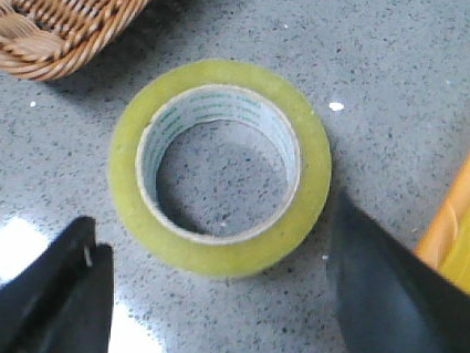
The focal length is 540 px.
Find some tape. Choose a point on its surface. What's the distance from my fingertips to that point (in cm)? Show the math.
Where the fingertips would meet: at (220, 252), depth ≈ 11.7 cm
Tape: at (213, 89), depth ≈ 28.4 cm
Forward = object depth - fingertip depth = 28.4 - 11.7 = 16.7 cm
Right of the fingertips ≈ 0.1 cm
Down from the fingertips ≈ -3.9 cm
Straight-line distance = sqrt(forward^2 + right^2 + down^2) = sqrt(16.7^2 + 0.1^2 + (-3.9)^2) = 17.1 cm
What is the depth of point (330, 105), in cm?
32.6
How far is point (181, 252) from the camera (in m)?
0.254
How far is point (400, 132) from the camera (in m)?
0.317
